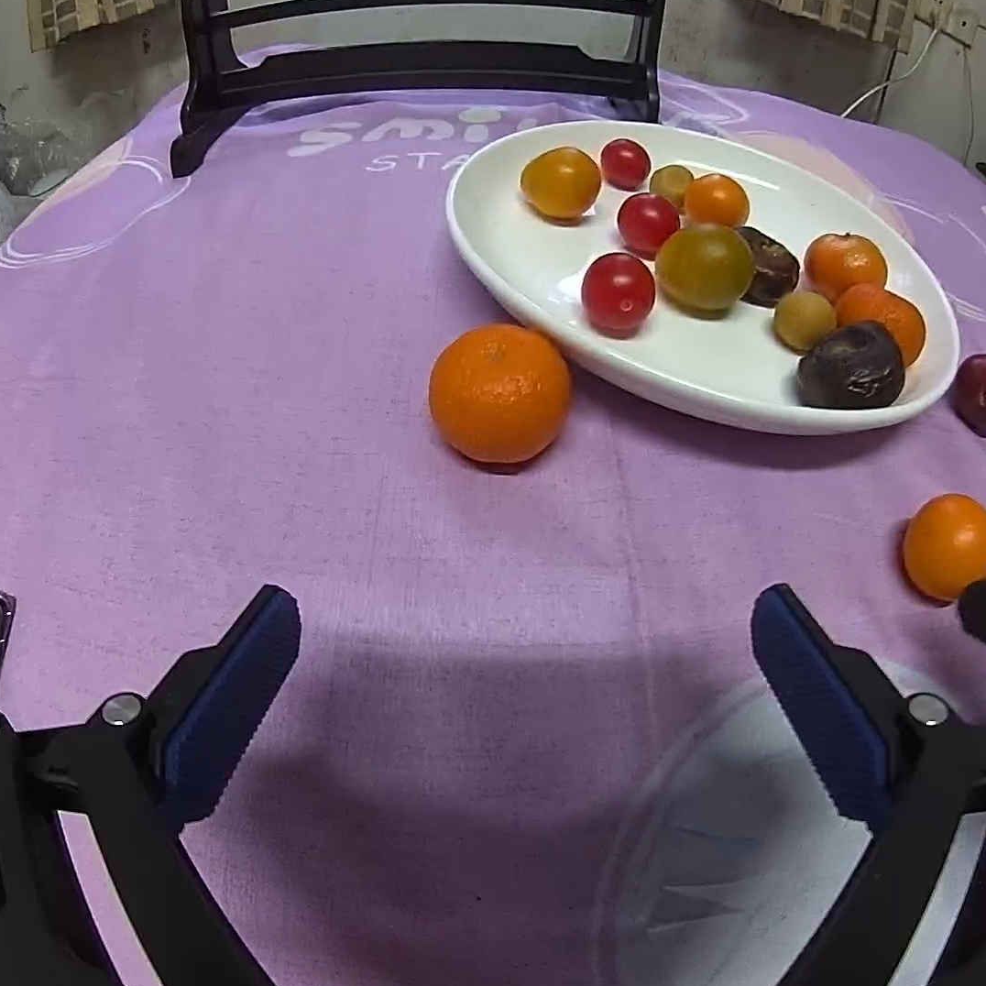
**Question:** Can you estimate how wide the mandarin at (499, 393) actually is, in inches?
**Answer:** Probably around 1.8 inches.

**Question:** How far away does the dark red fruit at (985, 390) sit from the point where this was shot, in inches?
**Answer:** Close to 7.9 inches.

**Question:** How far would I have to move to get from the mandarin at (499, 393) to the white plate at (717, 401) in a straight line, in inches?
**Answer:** Estimated: 2.6 inches.

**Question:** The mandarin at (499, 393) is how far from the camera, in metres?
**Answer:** Its depth is about 0.166 metres.

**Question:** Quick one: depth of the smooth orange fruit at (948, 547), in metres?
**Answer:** That's 0.145 metres.

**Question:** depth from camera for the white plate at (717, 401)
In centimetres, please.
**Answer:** Looks like 16.2 centimetres.

